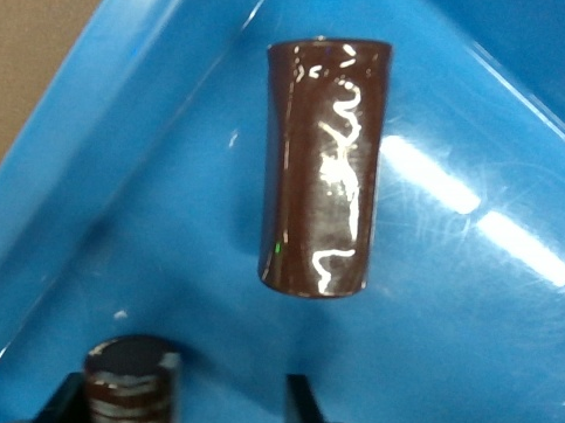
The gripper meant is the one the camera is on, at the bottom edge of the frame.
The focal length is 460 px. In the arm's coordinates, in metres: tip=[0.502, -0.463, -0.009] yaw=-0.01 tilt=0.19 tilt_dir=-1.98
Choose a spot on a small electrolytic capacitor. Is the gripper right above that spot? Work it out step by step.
Small electrolytic capacitor: at (132, 420)
Going straight down, the gripper lands at: (187, 408)
Error right in the image ≈ -0.011 m
Error up in the image ≈ 0.018 m (measured parallel to the ground, though from here the point appears below the landing spot)
Image right, in the arm's axes = (cos(yaw), sin(yaw)) = (cos(-0.01), sin(-0.01)) = (1.000, -0.010)
Image up, in the arm's axes = (-sin(yaw), cos(yaw)) = (0.010, 1.000)
Move = error right · image right + error up · image up = -0.011 · (1.000, -0.010) + 0.018 · (0.010, 1.000) = (-0.011, 0.018) m
Goal = tip + move = (0.502, -0.463) + (-0.011, 0.018) = (0.491, -0.445) m
Distance to move = √((-0.011)² + 0.018²) = 0.021 m
Lined up (within 0.02 m)? 0.021 ≥ 0.02, so no
